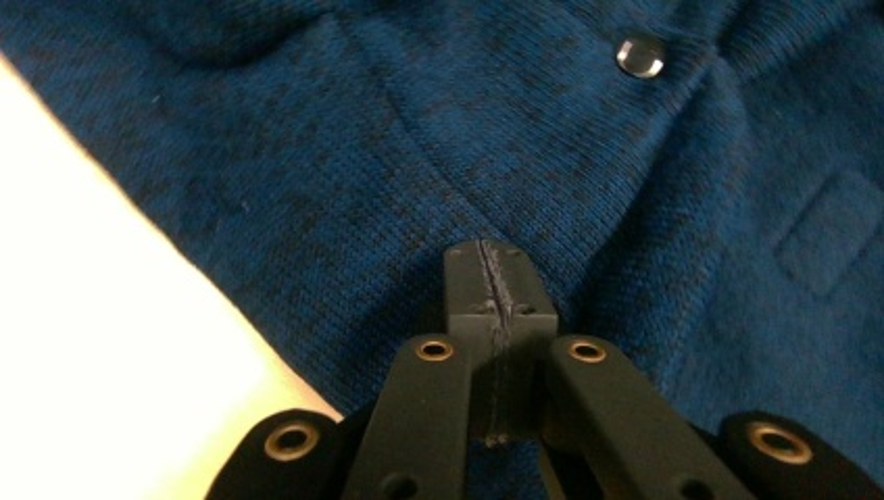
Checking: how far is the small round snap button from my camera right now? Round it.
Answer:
Roughly 13 cm
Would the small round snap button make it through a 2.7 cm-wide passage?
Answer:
Yes
